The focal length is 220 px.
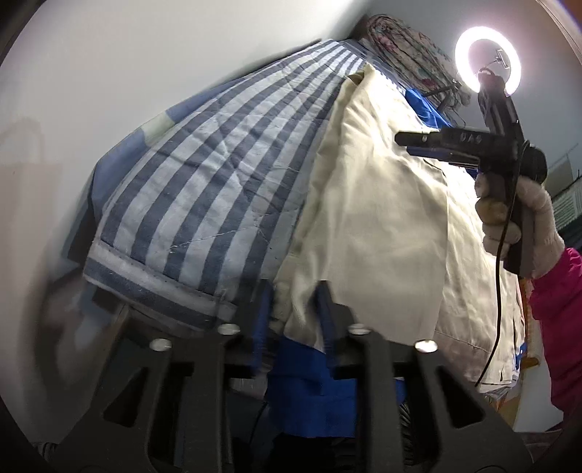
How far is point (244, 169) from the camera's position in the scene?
0.513 ft

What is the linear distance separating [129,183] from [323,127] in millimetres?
196

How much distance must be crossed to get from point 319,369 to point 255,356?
0.152 feet

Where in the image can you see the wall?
(109,73)

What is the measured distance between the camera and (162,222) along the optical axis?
114 millimetres

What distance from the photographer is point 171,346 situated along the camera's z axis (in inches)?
2.42

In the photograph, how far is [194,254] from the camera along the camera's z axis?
0.387 ft

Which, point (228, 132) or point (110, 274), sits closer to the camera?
point (110, 274)

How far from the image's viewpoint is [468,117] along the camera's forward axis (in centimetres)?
124.5

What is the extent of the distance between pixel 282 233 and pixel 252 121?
10.8cm

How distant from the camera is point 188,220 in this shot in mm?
123

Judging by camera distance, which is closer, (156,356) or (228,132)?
(156,356)

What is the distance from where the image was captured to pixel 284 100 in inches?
8.50

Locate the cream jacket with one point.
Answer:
(382, 204)

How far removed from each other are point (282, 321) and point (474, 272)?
332mm

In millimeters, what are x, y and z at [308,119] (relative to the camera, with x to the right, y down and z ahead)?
(18, -119, 221)

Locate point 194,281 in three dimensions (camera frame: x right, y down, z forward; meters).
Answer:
(-0.054, 0.028, 0.114)

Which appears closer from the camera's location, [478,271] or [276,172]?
[276,172]

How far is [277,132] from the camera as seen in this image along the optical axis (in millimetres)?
189
